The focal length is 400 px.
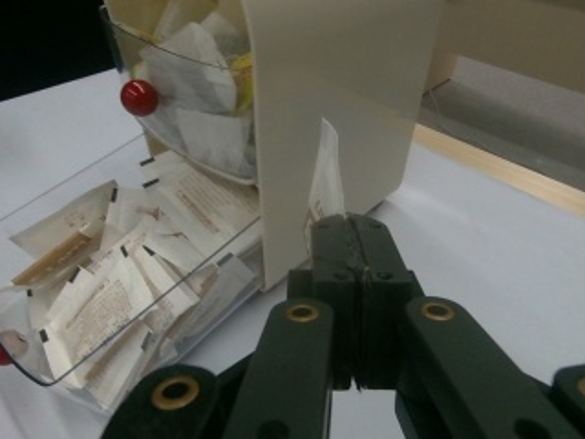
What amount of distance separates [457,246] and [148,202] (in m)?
0.231

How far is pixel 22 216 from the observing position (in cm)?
24.2

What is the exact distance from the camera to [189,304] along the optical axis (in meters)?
0.210

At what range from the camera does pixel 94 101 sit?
1.564 feet

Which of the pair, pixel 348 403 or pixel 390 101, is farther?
pixel 390 101

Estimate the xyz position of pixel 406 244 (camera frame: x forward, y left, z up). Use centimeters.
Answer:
(31.0, -9.0, -1.9)

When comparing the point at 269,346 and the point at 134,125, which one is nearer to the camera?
the point at 269,346

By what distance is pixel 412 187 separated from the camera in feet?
1.181

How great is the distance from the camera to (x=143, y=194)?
0.267 meters

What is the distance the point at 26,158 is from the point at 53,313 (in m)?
0.240

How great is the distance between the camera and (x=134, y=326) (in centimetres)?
20.8

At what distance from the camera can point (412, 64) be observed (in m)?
0.242

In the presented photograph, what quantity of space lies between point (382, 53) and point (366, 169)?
0.259 feet

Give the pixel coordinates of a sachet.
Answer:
[324, 180]

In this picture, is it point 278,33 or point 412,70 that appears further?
point 412,70

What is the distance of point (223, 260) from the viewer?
0.212 metres

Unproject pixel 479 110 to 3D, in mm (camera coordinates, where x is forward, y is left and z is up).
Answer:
(1782, -861, 499)

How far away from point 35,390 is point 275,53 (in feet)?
0.737
